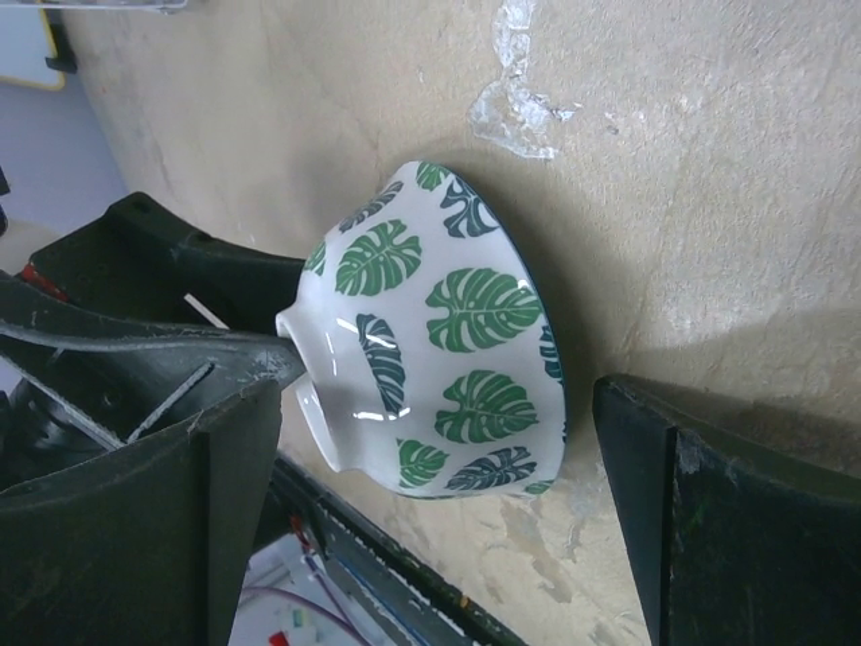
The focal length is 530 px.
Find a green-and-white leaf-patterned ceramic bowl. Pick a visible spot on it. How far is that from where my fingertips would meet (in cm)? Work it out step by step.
Where the fingertips would meet: at (435, 386), depth ≈ 15.0 cm
Green-and-white leaf-patterned ceramic bowl: at (428, 390), depth ≈ 13.5 cm
Forward = object depth - fingertip depth = 13.5 - 15.0 = -1.5 cm
Right of the fingertips ≈ -0.2 cm
Down from the fingertips ≈ 0.0 cm
Total distance = √(forward² + right² + down²) = √((-1.5)² + (-0.2)² + 0.0²) = 1.5 cm
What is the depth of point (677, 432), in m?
0.100
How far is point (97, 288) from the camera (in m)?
0.222
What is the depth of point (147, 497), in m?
0.082
